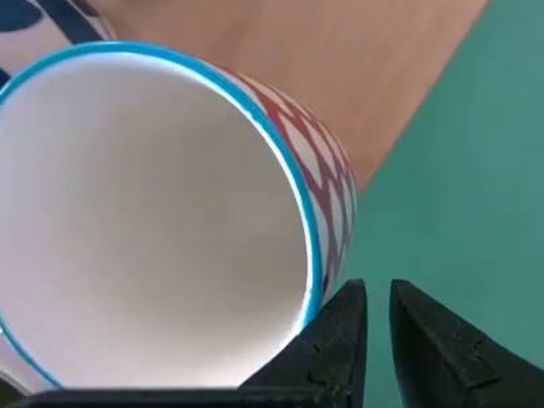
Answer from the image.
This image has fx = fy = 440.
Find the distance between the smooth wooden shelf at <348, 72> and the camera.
0.178 m

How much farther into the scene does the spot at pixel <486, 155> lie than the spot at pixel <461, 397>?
0.235 m

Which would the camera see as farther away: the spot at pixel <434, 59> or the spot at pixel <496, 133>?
the spot at pixel <496, 133>

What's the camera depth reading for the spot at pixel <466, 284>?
0.309 m

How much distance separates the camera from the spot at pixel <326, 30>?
0.178 m

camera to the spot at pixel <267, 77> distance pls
0.190 m

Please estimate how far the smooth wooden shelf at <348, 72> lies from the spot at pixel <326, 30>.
0.019 m

